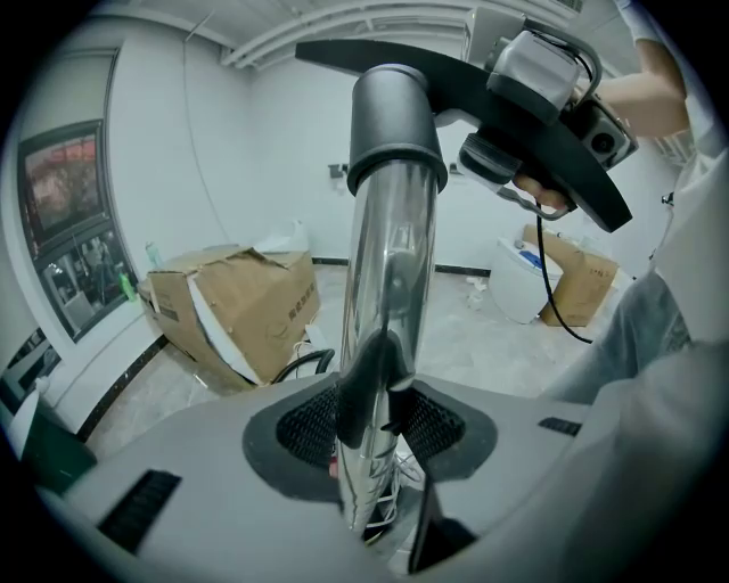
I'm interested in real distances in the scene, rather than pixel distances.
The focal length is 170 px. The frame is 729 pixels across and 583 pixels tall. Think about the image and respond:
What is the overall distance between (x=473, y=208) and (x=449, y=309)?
1.03 m

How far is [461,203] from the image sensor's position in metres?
1.43

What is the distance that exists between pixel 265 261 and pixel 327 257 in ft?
4.30

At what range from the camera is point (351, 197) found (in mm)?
1608

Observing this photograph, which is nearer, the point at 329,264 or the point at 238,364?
the point at 238,364

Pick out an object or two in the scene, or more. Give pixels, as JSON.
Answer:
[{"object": "dark grey collar", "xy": [395, 124]}, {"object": "black nozzle", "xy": [342, 56]}, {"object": "chrome vacuum wand", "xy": [384, 268]}]

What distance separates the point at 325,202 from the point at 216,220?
109.7 cm

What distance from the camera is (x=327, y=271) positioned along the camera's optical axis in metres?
1.90

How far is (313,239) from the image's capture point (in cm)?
192.0

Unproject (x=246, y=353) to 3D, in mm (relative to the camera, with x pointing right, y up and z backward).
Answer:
(-499, -270, -598)

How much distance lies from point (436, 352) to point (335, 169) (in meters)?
1.74

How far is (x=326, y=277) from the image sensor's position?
1.79m

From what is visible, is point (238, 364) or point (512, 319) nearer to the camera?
point (238, 364)

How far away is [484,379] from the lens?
2.444ft

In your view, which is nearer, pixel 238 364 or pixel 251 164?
pixel 238 364

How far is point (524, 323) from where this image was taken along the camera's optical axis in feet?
3.43

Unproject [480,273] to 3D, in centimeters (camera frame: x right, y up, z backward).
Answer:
(127.2, 16.5, -173.9)

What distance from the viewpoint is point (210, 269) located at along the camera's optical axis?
1.496ft
